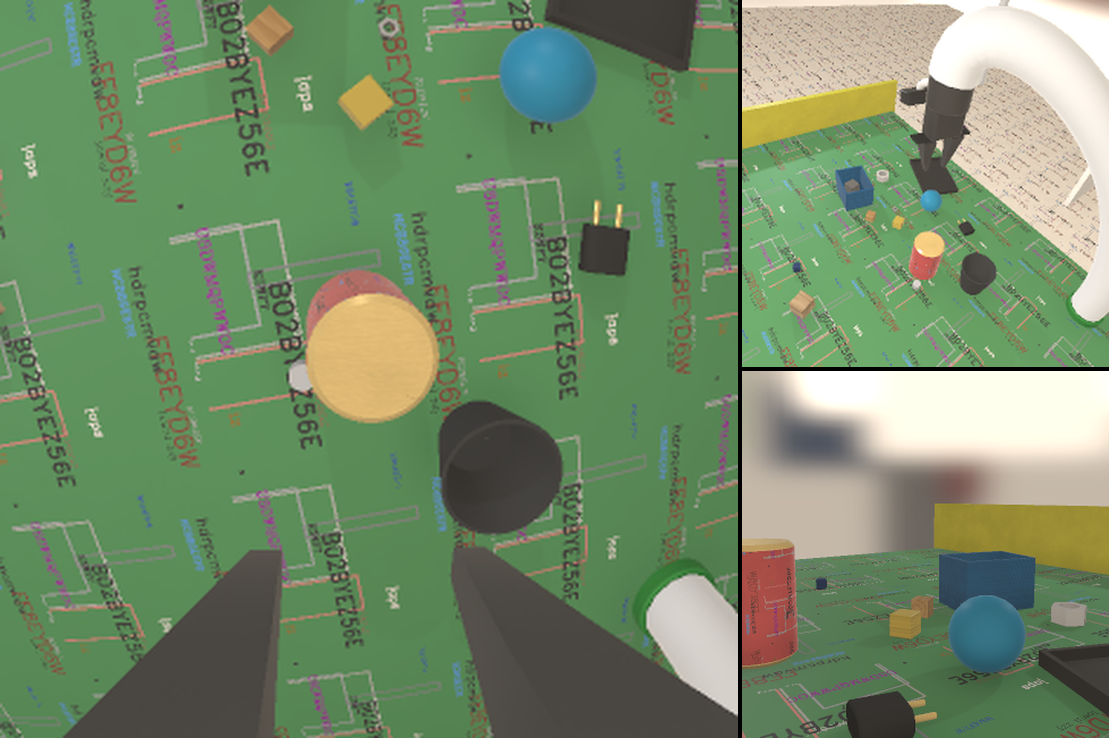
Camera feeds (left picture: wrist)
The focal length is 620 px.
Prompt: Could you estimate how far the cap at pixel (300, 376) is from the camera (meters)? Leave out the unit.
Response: 0.435

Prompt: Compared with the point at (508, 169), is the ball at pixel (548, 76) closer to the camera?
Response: Yep

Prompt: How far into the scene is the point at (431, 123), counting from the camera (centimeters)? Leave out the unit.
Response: 40.6

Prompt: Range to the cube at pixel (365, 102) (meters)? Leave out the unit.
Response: 0.375

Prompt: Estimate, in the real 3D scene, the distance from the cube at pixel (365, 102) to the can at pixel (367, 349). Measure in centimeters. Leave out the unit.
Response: 16.7

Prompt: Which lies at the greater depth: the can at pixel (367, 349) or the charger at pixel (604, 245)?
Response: charger

